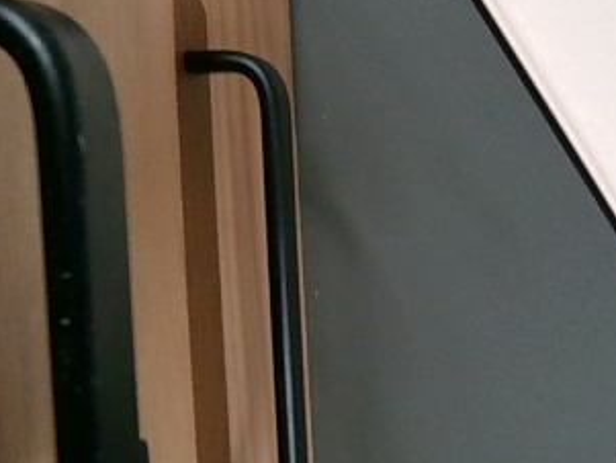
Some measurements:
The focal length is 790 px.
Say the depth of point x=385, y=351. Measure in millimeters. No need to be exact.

392 millimeters

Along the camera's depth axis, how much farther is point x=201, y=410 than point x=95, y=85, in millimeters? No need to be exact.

133 millimeters

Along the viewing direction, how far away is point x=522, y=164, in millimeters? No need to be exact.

360 millimeters

